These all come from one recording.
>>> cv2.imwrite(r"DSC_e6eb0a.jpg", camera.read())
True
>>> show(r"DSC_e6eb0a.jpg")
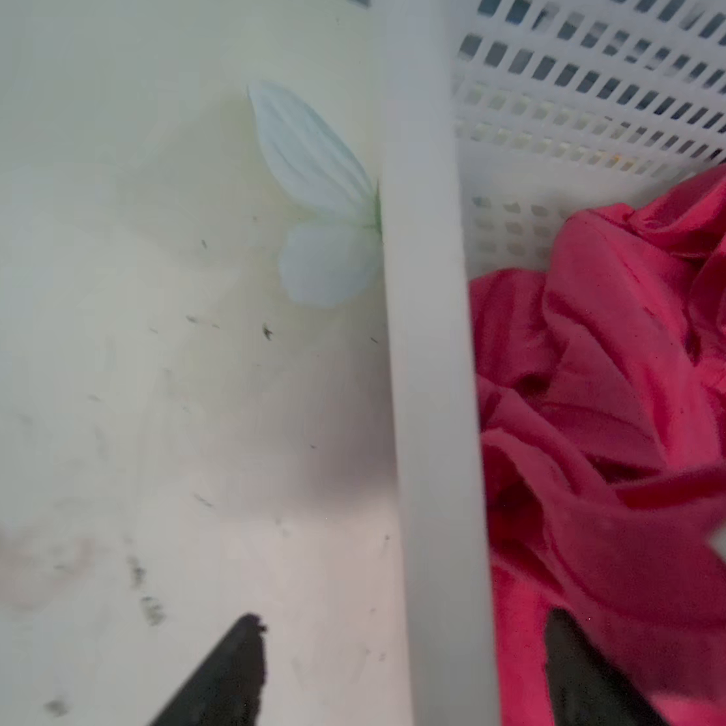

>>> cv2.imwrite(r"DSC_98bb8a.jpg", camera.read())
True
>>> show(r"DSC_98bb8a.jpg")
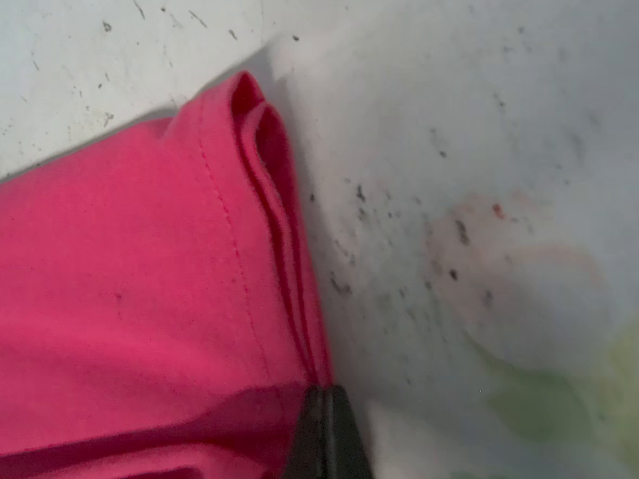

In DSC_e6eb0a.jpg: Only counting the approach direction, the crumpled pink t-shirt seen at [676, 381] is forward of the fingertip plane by 6.9 centimetres.
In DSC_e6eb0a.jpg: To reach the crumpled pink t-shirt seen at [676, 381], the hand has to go right.
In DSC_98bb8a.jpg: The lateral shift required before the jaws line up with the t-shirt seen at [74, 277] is 9.1 centimetres left.
